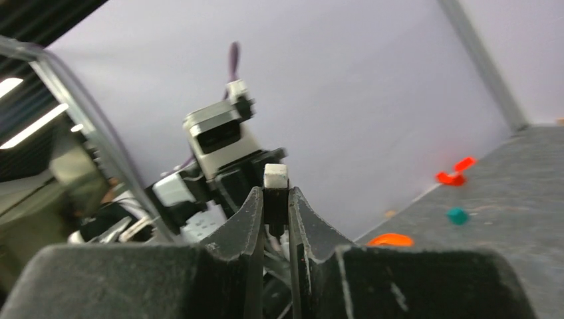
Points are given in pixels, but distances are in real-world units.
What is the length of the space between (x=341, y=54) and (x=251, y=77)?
0.850ft

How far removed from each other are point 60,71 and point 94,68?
0.101 m

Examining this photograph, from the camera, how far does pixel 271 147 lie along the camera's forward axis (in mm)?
830

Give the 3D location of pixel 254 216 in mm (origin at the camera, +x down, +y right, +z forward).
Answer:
(20, -9, 102)

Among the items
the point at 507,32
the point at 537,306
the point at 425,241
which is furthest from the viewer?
the point at 507,32

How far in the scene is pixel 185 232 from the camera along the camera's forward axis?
0.600 meters

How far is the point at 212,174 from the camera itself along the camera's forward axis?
0.874 feet

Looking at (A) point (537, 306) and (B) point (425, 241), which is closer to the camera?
(A) point (537, 306)

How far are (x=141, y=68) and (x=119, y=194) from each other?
36.7 cm

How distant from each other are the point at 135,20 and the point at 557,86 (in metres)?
1.068

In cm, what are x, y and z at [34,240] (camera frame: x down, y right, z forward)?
(115.5, -356.4, 412.2)

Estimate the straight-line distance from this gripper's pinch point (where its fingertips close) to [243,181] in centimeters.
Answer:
11.2

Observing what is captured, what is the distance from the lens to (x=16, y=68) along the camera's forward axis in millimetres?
2737

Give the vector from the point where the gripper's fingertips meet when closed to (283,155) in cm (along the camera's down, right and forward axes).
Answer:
(-2.1, 0.5, 14.4)

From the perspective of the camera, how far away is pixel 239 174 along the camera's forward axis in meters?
0.255

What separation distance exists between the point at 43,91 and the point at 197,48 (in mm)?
3442

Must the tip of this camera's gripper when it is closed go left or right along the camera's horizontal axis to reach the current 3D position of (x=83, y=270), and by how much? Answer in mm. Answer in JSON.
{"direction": "left", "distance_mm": 21}

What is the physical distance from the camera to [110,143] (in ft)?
2.662

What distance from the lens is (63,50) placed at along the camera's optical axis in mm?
795

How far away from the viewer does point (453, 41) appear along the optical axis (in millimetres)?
791

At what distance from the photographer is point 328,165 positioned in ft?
2.747

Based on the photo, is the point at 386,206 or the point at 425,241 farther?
the point at 386,206

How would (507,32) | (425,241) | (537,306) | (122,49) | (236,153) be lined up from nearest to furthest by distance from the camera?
(236,153)
(537,306)
(425,241)
(507,32)
(122,49)

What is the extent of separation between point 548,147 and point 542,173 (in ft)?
0.366

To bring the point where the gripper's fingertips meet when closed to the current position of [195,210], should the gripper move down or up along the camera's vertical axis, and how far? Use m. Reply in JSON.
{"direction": "down", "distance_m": 0.088}

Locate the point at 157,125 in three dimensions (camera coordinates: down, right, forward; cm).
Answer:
(-10.1, -35.1, 82.0)
